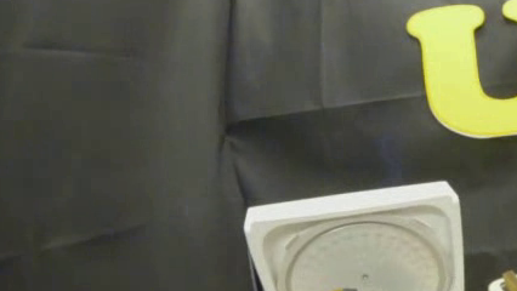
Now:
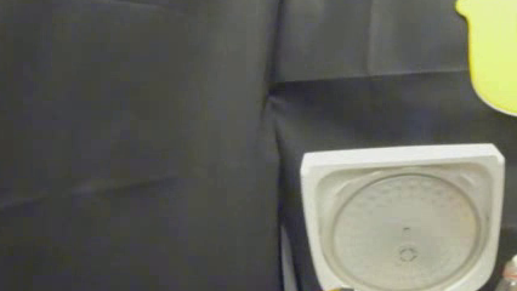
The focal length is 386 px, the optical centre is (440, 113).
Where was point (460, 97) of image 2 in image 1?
[420, 123]
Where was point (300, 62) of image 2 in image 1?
[253, 99]
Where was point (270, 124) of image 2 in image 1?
[229, 165]
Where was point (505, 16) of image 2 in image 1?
[458, 34]
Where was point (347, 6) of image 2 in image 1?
[296, 35]
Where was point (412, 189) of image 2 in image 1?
[363, 238]
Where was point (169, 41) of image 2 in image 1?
[118, 88]
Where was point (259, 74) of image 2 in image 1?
[212, 115]
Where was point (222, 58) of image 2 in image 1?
[174, 100]
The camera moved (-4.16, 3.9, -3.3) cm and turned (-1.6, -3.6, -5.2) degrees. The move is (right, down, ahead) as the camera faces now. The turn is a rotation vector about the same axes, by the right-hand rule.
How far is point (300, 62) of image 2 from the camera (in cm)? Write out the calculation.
Same point in image 1: (253, 99)
Lens distortion: too large to triangulate
Estimated depth: about 99.9 cm
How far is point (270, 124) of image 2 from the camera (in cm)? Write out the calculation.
Same point in image 1: (229, 165)
Lens distortion: too large to triangulate
Estimated depth: about 97.0 cm
